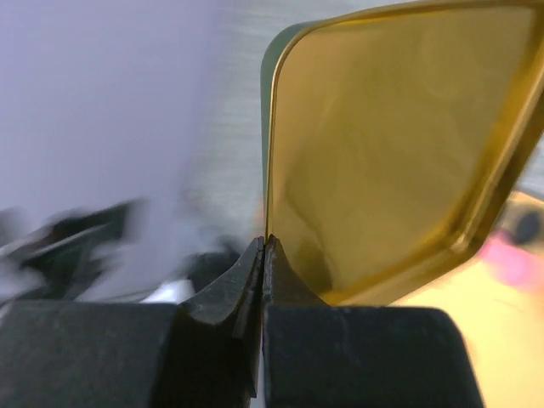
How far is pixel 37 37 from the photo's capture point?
21.47 inches

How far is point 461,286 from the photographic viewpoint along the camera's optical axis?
401 mm

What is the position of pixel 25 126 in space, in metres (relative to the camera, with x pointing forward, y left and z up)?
(0.591, 0.453, 0.135)

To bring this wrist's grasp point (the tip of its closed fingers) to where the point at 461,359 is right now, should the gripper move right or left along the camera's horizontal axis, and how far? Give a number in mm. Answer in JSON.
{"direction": "right", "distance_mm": 22}

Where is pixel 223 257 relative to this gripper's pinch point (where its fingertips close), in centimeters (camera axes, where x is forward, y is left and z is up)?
(50.1, 10.2, -8.9)

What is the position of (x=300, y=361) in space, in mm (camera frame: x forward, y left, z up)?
(30, -2, -15)

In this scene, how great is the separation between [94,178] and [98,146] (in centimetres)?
7.3

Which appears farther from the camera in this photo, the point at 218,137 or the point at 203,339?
the point at 218,137

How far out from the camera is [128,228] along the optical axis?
1.525ft

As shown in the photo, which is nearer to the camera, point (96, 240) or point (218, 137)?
point (96, 240)

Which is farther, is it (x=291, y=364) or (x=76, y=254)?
(x=76, y=254)

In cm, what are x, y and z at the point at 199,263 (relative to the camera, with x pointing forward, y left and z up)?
(61.8, 14.6, -11.5)

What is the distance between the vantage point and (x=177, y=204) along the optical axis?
86.5 centimetres

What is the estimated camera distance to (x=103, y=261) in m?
0.405

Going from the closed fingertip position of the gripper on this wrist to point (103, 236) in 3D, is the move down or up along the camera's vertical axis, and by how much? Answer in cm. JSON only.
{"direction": "down", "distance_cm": 2.5}

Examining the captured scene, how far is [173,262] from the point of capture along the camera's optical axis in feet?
3.107

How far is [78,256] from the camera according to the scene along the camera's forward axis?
37.5 centimetres

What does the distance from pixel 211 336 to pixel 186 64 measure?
75.7 cm

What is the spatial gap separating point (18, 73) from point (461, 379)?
72.7 centimetres

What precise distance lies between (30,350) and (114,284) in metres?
0.941

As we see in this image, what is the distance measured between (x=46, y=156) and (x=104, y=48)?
233mm

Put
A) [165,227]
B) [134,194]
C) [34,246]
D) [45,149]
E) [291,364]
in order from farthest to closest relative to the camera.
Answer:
[165,227] → [134,194] → [45,149] → [34,246] → [291,364]

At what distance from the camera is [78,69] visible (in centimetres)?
59.8

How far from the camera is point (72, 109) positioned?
62.1 centimetres

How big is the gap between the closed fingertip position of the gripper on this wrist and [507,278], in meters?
0.341

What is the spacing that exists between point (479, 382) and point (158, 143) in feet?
2.350

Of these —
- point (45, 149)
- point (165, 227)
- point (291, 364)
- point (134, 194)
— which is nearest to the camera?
point (291, 364)
